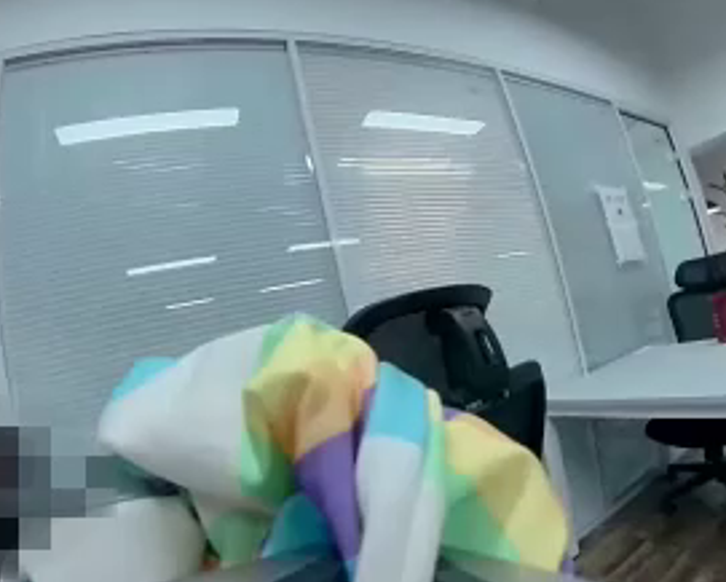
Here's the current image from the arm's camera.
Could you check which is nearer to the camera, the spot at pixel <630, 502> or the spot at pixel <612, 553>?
spot at pixel <612, 553>

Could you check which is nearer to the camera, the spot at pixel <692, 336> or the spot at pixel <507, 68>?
spot at pixel <692, 336>

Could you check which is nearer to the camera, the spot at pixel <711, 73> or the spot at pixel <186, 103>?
spot at pixel <186, 103>

